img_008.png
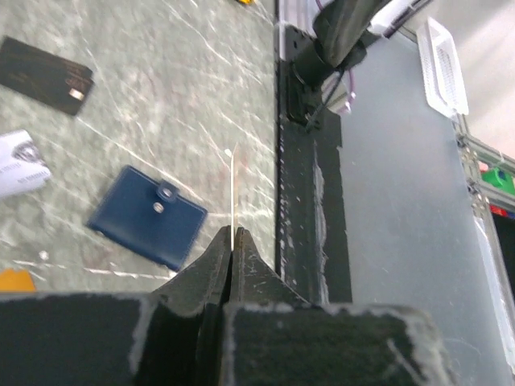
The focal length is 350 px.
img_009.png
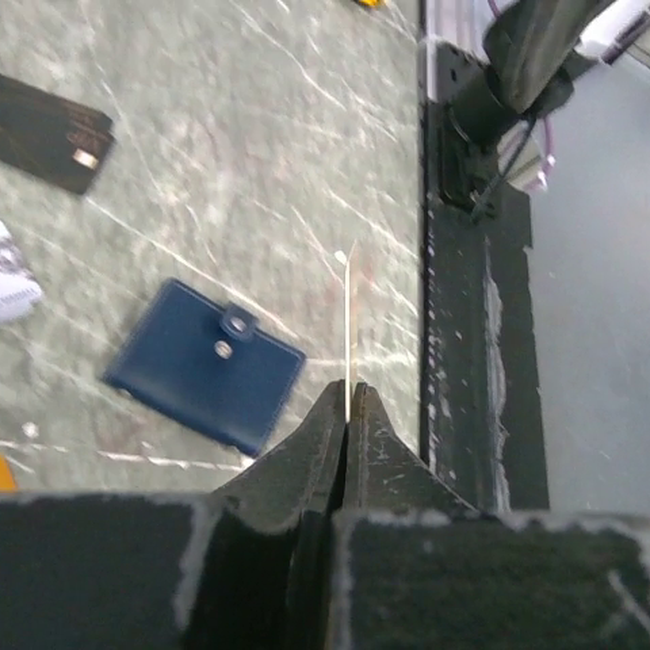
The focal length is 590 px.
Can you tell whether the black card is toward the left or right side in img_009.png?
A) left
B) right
A
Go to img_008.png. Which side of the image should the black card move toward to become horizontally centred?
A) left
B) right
B
